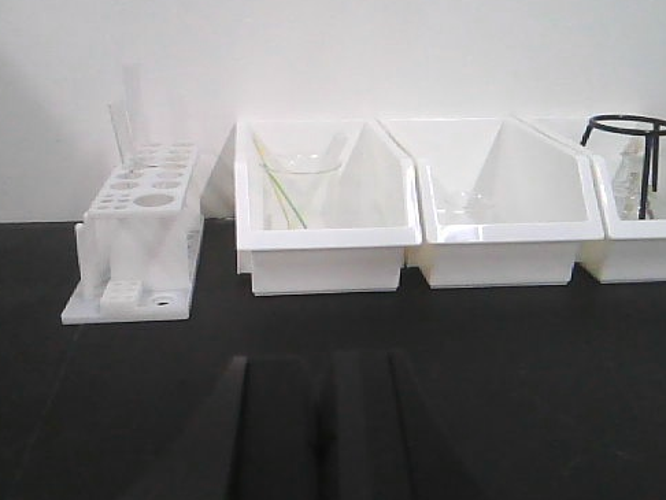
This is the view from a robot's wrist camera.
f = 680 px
* **farther target (point (626, 499), point (599, 56)):** Point (599, 56).
* **distance camera to point (230, 397):** 99 millimetres.
* **depth reading for point (29, 173):** 730 millimetres.
